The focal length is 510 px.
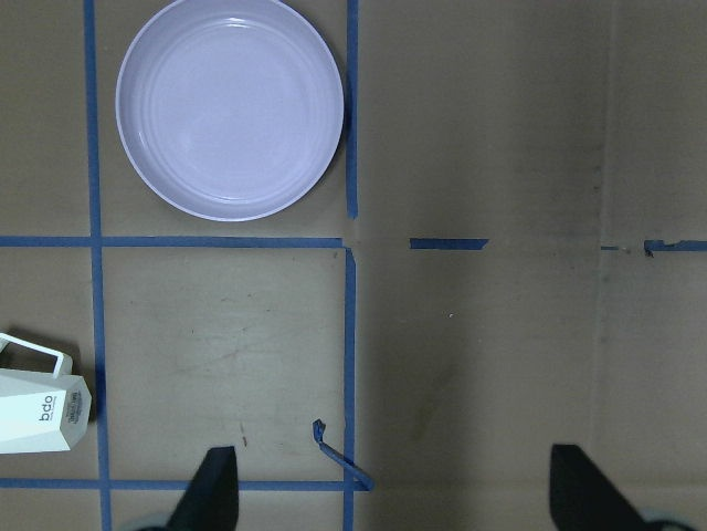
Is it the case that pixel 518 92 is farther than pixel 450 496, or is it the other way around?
pixel 450 496

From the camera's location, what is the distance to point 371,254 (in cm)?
48.2

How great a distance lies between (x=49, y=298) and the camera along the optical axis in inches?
19.09

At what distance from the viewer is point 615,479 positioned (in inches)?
19.79

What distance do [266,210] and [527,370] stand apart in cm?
29.0

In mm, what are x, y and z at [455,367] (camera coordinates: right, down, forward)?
(94, 99, 492)

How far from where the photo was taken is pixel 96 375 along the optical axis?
0.492 m

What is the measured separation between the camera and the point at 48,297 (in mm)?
485

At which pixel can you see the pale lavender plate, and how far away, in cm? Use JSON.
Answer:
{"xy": [229, 107], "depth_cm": 46.7}

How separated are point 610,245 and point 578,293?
0.054 meters

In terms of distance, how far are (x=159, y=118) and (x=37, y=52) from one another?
128mm

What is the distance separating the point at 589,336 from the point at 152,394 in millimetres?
424

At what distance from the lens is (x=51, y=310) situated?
1.594 ft

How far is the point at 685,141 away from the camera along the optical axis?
0.474 metres

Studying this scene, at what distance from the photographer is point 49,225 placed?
0.479 m

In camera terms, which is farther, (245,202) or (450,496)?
(450,496)

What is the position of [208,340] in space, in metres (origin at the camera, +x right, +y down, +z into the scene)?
(-0.144, 0.072, 0.489)
